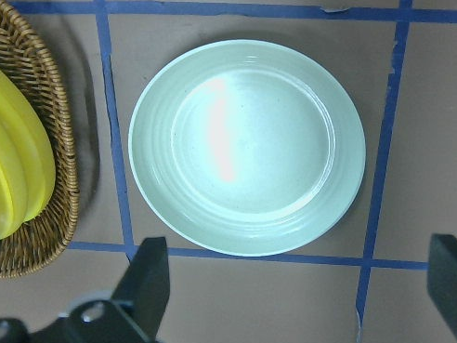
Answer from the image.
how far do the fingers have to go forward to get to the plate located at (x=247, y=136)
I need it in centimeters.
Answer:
21.7 centimeters from the fingertips.
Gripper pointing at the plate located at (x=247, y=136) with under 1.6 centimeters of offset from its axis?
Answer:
nope
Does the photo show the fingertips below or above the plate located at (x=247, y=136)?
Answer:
The fingertips appear below the plate located at (x=247, y=136) in the photo.
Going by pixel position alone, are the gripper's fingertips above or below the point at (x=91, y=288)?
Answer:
The gripper's fingertips appear above the point at (x=91, y=288) in the photo.
